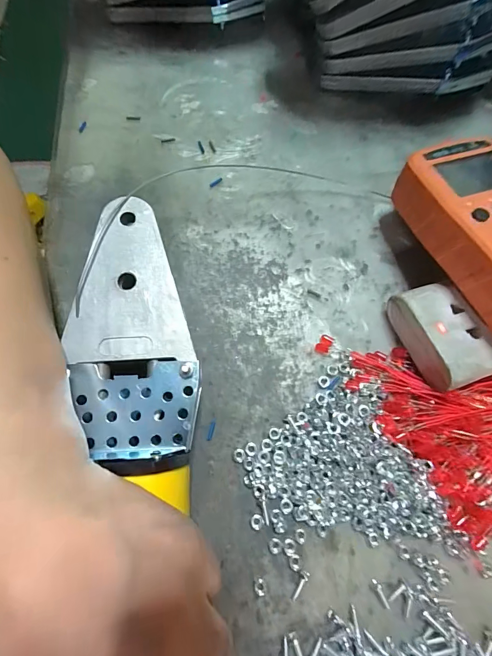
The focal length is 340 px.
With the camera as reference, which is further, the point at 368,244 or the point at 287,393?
the point at 368,244

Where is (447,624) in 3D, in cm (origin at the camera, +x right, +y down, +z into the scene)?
(10.1, 15.0, 17.1)

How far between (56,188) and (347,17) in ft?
0.763

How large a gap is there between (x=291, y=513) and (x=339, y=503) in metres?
0.026

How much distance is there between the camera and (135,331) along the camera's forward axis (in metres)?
0.171

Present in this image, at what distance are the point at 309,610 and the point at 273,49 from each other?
1.322 feet

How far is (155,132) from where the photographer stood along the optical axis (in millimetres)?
255

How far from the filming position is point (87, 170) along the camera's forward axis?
242 millimetres

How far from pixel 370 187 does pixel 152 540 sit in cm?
26.1

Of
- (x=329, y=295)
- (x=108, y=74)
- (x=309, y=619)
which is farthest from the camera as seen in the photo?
(x=108, y=74)

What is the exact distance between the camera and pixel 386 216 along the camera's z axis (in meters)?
0.249

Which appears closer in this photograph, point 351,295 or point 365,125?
point 351,295

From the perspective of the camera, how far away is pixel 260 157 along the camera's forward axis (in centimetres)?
25.6

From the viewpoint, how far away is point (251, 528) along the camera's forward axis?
18.0 cm

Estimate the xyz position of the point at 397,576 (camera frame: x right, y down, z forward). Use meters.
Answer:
(0.080, 0.132, 0.179)

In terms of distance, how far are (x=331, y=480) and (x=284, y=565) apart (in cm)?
5.0

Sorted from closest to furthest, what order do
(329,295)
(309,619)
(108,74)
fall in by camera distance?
1. (309,619)
2. (329,295)
3. (108,74)

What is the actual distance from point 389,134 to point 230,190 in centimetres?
13.9

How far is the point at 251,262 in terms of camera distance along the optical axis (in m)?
0.229

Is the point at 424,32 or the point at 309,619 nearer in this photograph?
the point at 309,619

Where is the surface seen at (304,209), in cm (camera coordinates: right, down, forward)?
(4.2, -8.6, 24.5)

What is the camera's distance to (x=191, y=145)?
0.255m

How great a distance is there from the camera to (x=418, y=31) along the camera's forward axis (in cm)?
23.2
